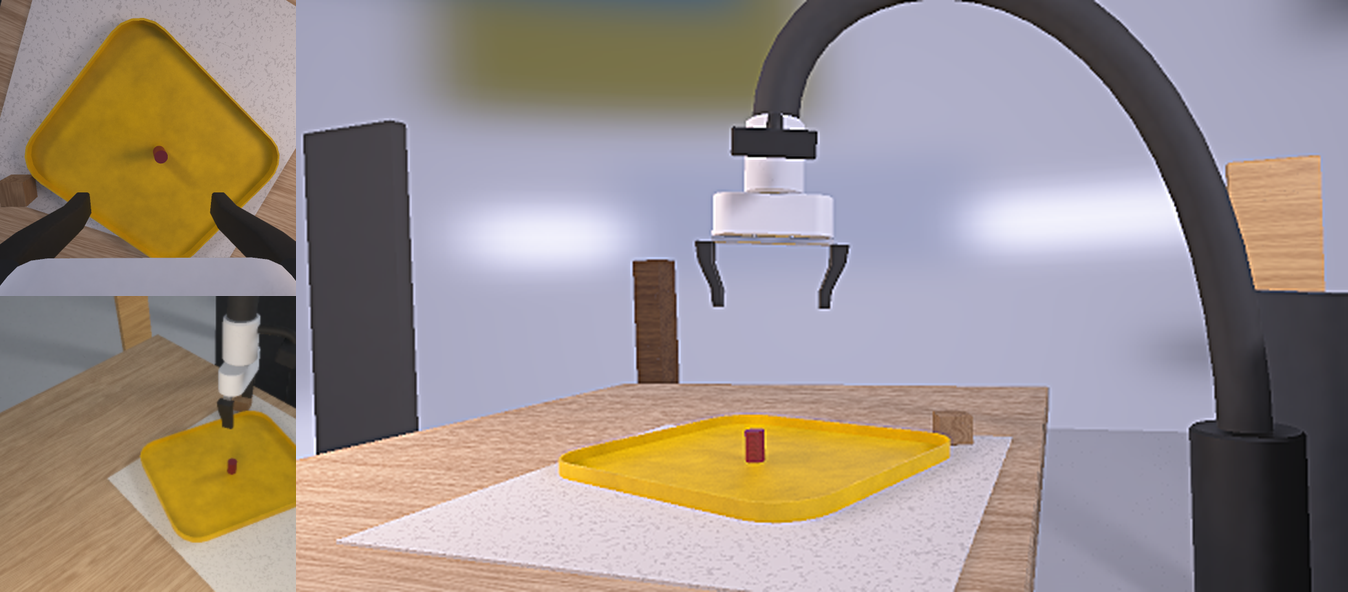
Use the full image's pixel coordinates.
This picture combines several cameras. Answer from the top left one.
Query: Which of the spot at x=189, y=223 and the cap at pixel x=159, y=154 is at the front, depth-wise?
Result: Going with the cap at pixel x=159, y=154.
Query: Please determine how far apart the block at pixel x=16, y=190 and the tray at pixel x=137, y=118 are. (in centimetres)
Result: 18.6 centimetres or so.
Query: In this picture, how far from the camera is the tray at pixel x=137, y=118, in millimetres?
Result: 260 millimetres or so.
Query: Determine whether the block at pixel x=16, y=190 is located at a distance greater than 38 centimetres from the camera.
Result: No
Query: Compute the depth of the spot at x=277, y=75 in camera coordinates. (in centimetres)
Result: Looks like 25.7 centimetres.
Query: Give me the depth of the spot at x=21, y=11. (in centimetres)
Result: The depth is 23.1 centimetres.
